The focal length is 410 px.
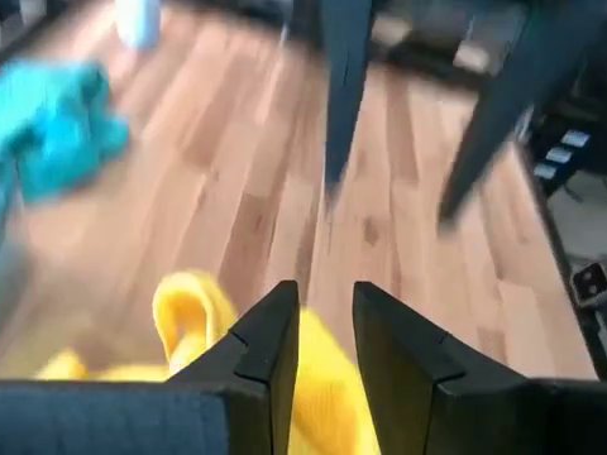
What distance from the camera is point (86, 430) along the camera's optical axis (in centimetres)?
3.4

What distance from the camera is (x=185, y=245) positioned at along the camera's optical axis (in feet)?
1.32

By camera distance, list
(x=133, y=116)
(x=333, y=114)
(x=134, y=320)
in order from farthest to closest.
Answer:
(x=133, y=116) > (x=134, y=320) > (x=333, y=114)

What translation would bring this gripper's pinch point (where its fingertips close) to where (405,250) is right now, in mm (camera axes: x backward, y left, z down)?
(-365, -109, 7)

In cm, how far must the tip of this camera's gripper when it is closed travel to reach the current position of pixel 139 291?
29.7

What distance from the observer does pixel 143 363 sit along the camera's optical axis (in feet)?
1.06

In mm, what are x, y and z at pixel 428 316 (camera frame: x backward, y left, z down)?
(-425, -128, 92)

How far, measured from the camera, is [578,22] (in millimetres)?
133

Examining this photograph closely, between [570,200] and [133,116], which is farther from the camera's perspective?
[570,200]

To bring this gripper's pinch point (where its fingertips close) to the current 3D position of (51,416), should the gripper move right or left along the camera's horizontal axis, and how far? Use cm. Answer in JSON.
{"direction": "left", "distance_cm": 2.9}

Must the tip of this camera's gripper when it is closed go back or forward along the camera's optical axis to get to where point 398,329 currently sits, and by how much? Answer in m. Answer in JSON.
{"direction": "back", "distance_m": 0.033}

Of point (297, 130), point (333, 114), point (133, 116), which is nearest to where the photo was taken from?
point (333, 114)

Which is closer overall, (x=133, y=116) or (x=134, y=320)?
(x=134, y=320)

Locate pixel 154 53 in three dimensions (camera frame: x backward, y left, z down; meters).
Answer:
(-0.592, 0.217, -0.254)

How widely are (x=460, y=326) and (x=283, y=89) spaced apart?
41.3 centimetres

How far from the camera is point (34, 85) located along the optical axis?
1.466 ft

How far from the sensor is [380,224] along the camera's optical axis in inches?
19.32

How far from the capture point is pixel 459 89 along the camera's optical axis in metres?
0.77

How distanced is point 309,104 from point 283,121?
0.217ft

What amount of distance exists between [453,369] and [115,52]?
0.64 meters

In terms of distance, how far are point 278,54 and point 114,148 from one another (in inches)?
13.74

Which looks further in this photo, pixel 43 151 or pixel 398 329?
pixel 43 151

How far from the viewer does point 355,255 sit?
452 millimetres

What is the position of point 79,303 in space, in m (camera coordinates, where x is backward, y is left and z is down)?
(-0.340, 0.190, 0.065)

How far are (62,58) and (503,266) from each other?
62.5cm

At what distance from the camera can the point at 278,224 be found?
45.0cm

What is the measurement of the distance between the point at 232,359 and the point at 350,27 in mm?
128
